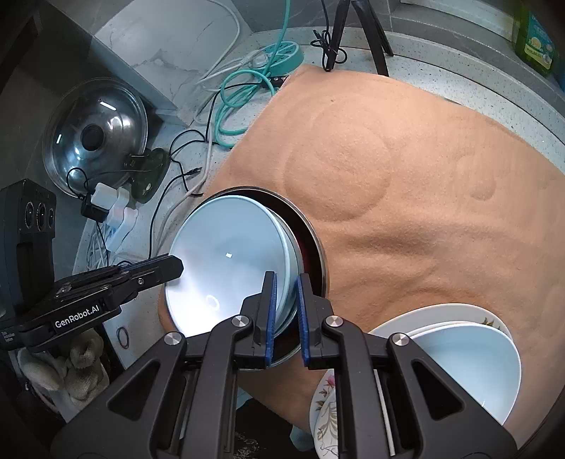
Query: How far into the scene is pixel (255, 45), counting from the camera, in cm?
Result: approx. 42.1 cm
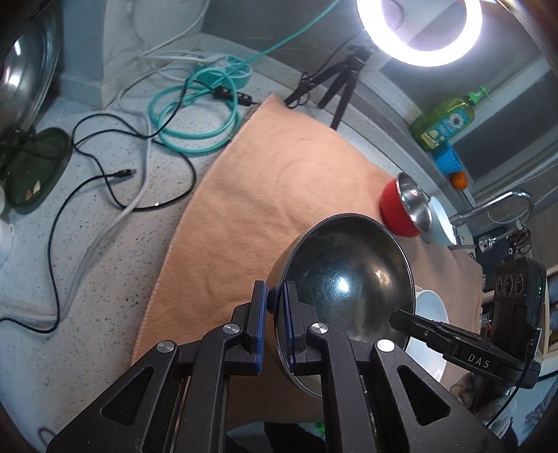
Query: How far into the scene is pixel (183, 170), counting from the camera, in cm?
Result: approx. 24.1 cm
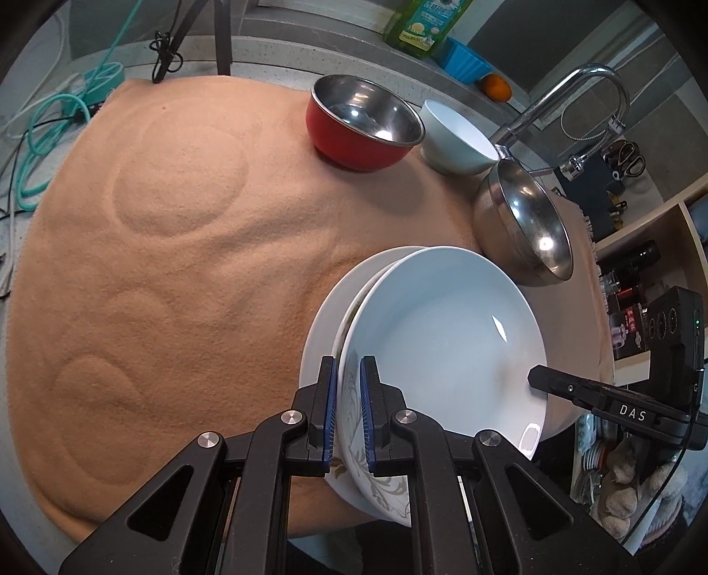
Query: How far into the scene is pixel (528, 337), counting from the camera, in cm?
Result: approx. 18.3 cm
